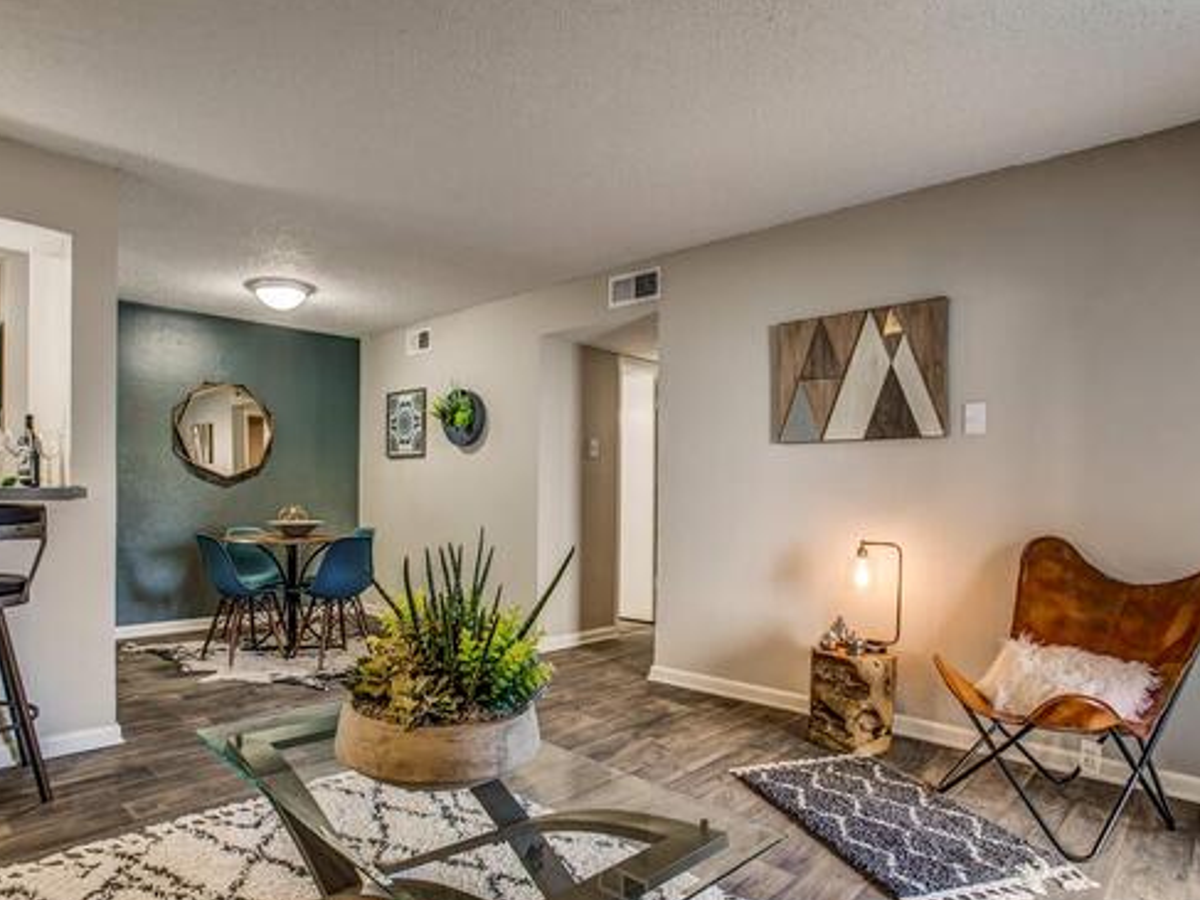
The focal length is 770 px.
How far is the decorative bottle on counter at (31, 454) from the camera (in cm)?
304.5
